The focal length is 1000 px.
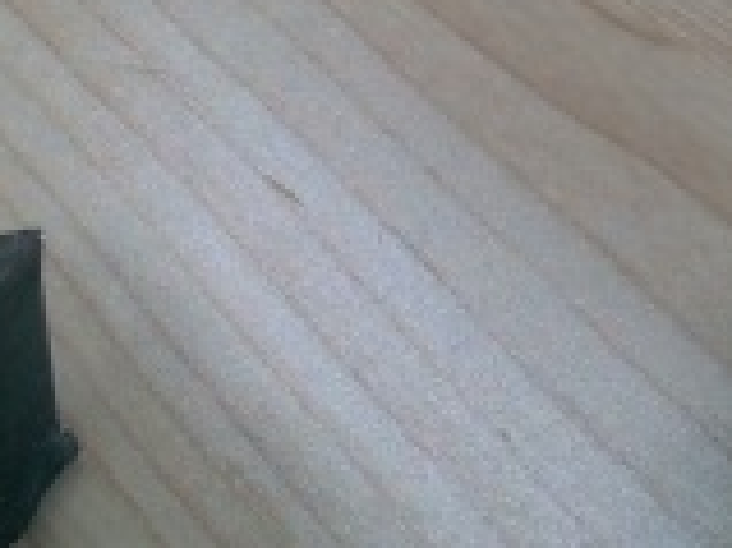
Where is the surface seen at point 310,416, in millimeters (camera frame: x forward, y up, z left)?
(103, -14, 6)

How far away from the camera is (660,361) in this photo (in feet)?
0.344

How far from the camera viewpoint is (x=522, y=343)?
4.18 inches

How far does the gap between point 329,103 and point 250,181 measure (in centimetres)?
1.4

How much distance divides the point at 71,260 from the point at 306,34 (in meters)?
0.040

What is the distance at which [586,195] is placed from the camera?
0.373 ft

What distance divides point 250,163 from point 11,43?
36 millimetres

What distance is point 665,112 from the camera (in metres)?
0.118

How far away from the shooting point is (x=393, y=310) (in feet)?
0.354

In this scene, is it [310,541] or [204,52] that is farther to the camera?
[204,52]

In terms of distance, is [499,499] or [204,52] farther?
[204,52]

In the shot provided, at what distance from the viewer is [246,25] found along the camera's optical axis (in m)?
0.125

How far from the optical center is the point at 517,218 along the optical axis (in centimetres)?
11.2

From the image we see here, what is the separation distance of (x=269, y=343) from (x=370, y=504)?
0.066 ft

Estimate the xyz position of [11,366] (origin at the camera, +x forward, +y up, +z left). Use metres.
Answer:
(0.082, -0.007, 0.029)

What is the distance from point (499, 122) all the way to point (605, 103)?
0.043 feet

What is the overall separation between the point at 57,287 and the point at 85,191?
0.040 ft

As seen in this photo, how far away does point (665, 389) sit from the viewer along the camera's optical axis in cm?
10.4

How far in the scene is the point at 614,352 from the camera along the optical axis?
4.15 inches

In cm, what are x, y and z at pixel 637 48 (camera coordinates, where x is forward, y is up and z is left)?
(12.3, 2.8, -3.4)
